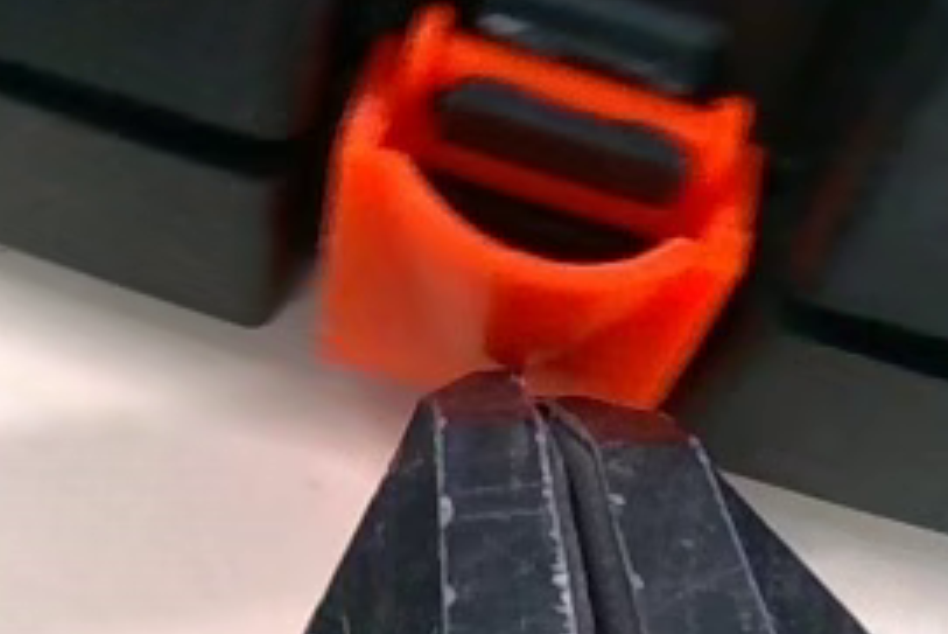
<question>position of the small orange latch wrt camera, x right, y up, z backward, units inches?</question>
<answer>(0.3, 0.4, -3.7)</answer>
